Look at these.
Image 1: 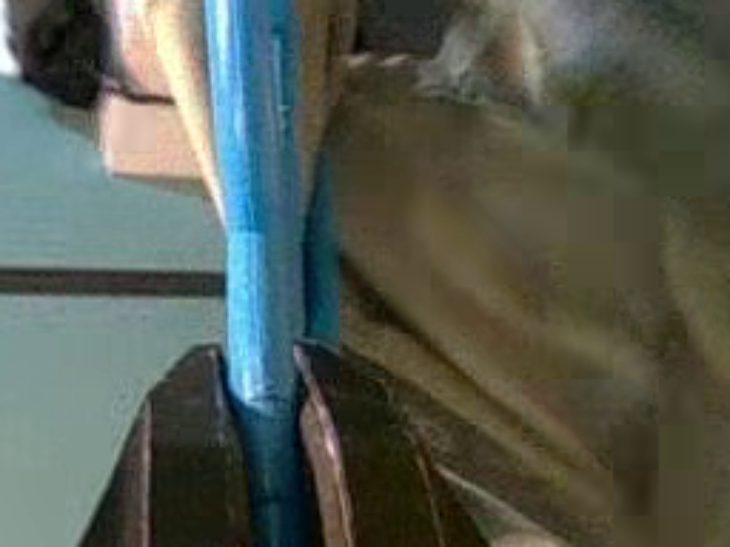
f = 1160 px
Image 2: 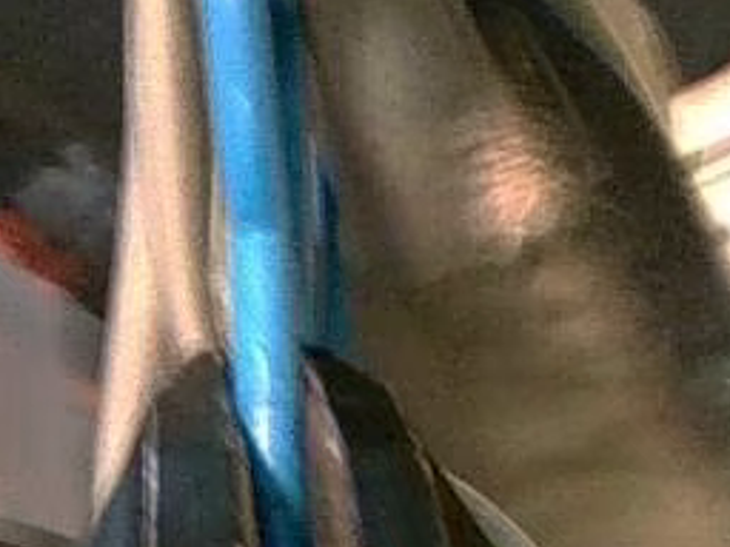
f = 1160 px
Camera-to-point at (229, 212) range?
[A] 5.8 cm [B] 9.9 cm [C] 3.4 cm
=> [B]
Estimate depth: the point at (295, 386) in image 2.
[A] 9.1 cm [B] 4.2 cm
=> [A]
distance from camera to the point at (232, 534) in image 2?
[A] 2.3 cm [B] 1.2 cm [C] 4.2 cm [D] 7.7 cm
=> [D]
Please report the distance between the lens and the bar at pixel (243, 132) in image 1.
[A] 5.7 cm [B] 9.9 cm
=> [B]
